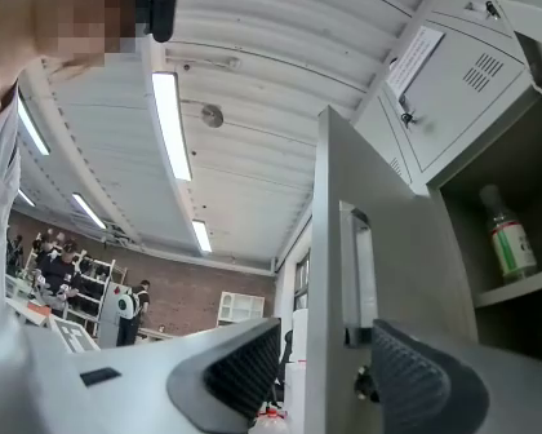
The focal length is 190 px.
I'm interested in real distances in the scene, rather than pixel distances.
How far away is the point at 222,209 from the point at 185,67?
217.4 centimetres

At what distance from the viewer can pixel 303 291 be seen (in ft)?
11.404

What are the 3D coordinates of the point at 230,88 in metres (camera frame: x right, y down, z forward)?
(-0.410, -1.141, 1.630)

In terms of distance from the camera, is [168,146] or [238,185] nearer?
[168,146]

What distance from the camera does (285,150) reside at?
2129 millimetres

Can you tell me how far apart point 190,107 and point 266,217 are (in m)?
2.009

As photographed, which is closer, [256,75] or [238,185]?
[256,75]

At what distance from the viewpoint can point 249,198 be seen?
9.741 feet

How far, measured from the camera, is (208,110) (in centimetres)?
145.0

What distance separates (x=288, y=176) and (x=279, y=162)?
253mm

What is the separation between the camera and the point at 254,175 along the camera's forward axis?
8.313 feet

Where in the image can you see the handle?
[358, 269]

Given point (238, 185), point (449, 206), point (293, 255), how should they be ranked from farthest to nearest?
point (293, 255) > point (238, 185) > point (449, 206)

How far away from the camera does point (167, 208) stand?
3528mm

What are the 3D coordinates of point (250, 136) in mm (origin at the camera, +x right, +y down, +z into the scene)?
(-233, -850, 2041)

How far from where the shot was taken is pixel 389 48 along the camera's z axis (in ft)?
3.436

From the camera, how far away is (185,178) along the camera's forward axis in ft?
7.243

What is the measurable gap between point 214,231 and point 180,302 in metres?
2.006
